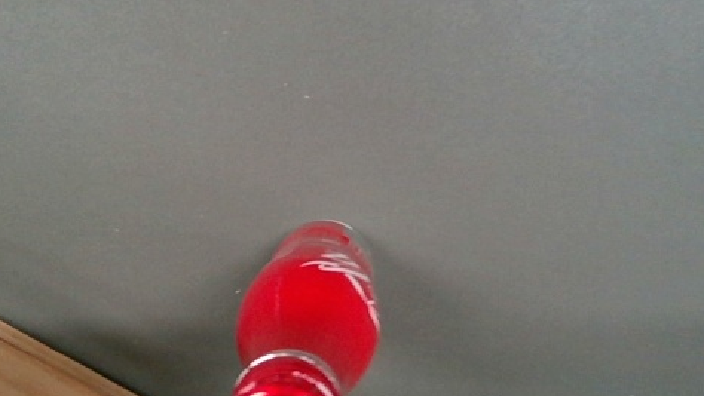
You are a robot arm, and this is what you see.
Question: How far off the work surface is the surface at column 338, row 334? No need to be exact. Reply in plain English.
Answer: Relative to the work surface, the height of the surface at column 338, row 334 is 13 cm.

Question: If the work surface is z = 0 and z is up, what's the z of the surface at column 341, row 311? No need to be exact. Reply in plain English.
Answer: The surface at column 341, row 311 is 12 cm above the work surface.

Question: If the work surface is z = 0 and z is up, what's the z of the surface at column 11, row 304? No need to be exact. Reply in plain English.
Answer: Measured up from the work surface, the surface at column 11, row 304 is at 0 cm.

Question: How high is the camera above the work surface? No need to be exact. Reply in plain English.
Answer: The camera is 31 cm above the work surface.

